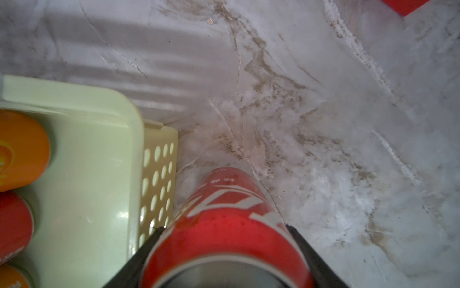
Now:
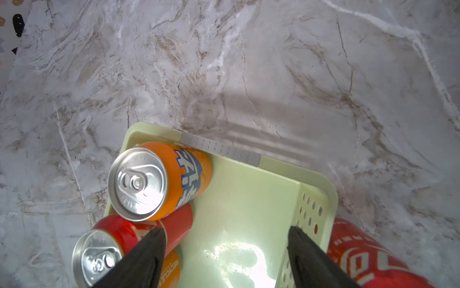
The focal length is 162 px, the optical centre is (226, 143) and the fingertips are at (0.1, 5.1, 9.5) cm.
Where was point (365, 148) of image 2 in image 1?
[249, 73]
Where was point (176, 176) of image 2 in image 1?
out of view
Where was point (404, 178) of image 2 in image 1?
[292, 104]
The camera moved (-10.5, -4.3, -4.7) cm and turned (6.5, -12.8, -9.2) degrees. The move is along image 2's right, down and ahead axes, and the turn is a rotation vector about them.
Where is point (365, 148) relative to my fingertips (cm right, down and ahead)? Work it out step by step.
In image 1: (249, 73)
Lens distortion: small
Without the rotation = (249, 73) rotated by (-6.5, 12.8, 9.2) degrees = (296, 98)
Disparity in x = 296 - 365 = -69 px
Pixels from centre = 296 - 226 = 70 px
Depth = (focal length * move right - pixels from centre * move ahead) / disparity = (162 * (-10.5) - 70 * (-4.7)) / (-69) = (-1701 - (-329)) / (-69) = -1372 / (-69) = 19.9 cm
Right of the camera = (x - centre x) * depth / focal length = (365 - 226) * 19.9 / 162 = 17.1 cm
Down from the camera = (y - centre y) * depth / focal length = (148 - 143) * 19.9 / 162 = 0.6 cm
From the fingertips = (right, down, depth) - fingertips = (17.1, 0.6, 19.9) - (0.1, 5.1, 9.5) = (17.0, -4.5, 10.4) cm
Would closing now pinch that exact spot? no
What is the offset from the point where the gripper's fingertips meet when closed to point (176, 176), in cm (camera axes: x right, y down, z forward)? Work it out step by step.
In image 1: out of view, so can't triangulate
Estimated depth ≈ 13.3 cm
Right of the camera ≈ -4.1 cm
Down from the camera ≈ 2.5 cm
From the fingertips = (right, down, depth) - fingertips = (-4.1, 2.5, 13.3) - (0.1, 5.1, 9.5) = (-4.2, -2.6, 3.8) cm
Would closing now pinch that exact spot? no
